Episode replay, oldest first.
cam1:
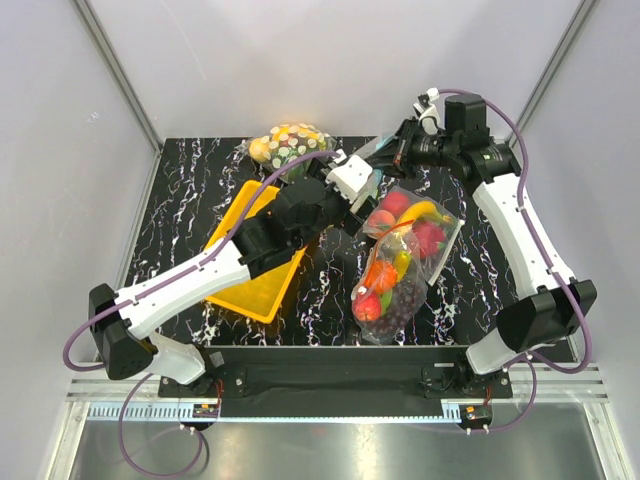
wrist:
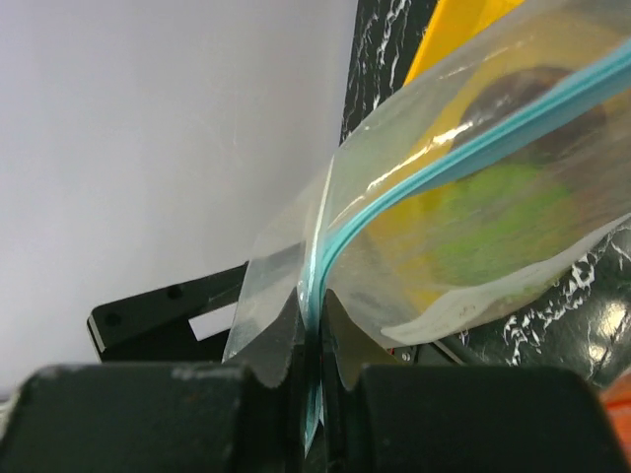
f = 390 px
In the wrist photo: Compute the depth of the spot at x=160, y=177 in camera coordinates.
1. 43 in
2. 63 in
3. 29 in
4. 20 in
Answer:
3.
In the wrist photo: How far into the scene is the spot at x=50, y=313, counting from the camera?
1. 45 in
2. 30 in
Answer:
2.
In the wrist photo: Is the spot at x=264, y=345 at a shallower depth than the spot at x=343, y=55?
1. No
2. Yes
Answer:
2.
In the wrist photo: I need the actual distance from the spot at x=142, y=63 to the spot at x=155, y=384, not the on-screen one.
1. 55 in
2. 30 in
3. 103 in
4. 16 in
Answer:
2.
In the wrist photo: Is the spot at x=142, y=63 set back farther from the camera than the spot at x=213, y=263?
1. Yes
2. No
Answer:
2.
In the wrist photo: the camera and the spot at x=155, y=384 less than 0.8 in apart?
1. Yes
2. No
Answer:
2.
